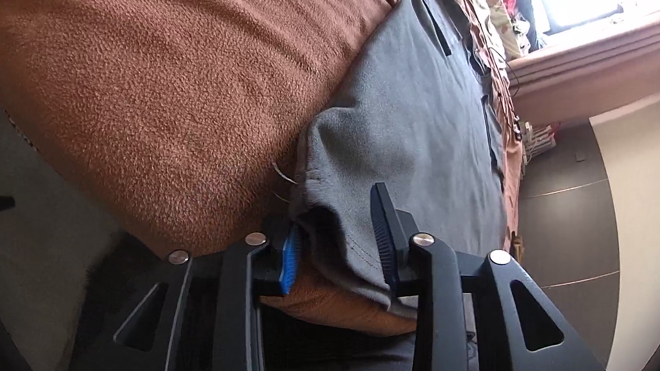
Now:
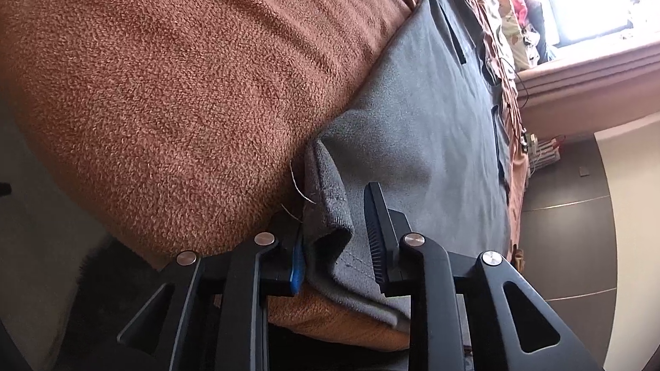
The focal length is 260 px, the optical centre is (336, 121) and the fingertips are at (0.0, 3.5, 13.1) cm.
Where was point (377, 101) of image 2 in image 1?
[358, 95]
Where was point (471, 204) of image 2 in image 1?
[461, 191]
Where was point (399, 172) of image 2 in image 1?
[386, 160]
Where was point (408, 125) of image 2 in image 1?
[389, 116]
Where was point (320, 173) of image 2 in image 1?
[307, 157]
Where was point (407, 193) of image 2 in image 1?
[394, 180]
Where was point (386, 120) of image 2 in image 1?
[369, 111]
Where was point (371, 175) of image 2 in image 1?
[362, 163]
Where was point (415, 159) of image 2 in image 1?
[398, 148]
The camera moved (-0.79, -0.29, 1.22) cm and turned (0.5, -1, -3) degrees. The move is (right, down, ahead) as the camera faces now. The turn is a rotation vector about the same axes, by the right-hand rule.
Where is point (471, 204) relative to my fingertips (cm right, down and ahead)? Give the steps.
In image 1: (461, 191)
Lens distortion: too large to triangulate
Estimated depth ≈ 28.5 cm
Right of the camera ≈ 17.1 cm
Down from the camera ≈ 10.4 cm
Offset = (right, down, depth) − fingertips = (17.1, 10.4, 28.5) − (0.0, 3.5, 13.1) = (17.1, 6.9, 15.4) cm
Between the fingers? no
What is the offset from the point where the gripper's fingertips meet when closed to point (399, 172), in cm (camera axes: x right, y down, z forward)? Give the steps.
In image 1: (386, 160)
Lens distortion: too large to triangulate
Estimated depth ≈ 15.7 cm
Right of the camera ≈ 4.0 cm
Down from the camera ≈ 3.2 cm
Offset = (right, down, depth) − fingertips = (4.0, 3.2, 15.7) − (0.0, 3.5, 13.1) = (4.0, -0.3, 2.6) cm
Between the fingers? no
